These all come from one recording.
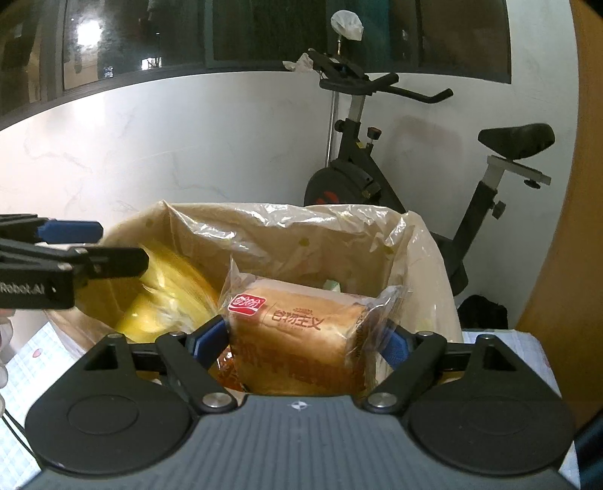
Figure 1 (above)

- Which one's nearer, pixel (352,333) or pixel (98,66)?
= pixel (352,333)
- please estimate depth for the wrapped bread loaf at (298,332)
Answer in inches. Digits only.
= 4.1
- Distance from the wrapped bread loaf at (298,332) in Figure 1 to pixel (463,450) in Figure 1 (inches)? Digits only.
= 3.0
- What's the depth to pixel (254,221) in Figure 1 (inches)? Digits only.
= 11.0
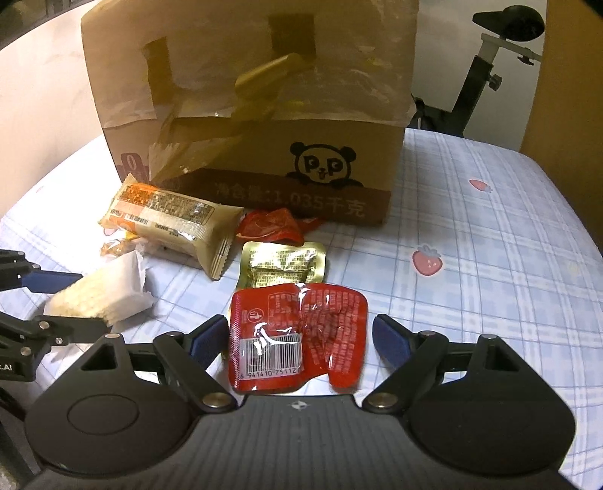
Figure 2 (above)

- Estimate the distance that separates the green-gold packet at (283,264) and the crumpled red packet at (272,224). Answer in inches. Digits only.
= 1.5
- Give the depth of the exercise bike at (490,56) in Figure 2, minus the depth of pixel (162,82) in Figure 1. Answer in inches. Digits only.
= -12.6
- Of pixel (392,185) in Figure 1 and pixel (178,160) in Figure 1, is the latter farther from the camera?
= No
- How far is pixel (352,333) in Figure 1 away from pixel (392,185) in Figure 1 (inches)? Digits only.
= 49.7
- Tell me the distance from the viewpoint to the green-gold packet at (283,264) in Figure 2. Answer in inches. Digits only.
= 7.5
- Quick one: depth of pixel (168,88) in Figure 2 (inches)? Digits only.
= 6.9
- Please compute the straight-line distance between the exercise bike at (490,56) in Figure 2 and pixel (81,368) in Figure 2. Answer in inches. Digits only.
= 38.4
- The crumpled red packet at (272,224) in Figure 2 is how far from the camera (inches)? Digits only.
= 8.3
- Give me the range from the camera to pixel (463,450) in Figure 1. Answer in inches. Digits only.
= 1.3
